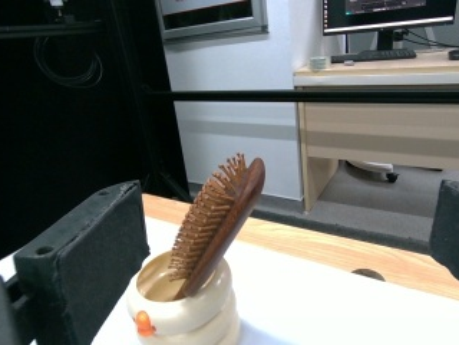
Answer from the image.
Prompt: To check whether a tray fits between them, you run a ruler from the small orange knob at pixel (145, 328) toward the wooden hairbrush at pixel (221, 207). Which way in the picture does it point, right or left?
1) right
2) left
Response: 1

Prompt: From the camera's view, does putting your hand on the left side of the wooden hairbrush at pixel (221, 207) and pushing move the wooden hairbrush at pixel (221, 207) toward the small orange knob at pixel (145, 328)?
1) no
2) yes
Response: 1

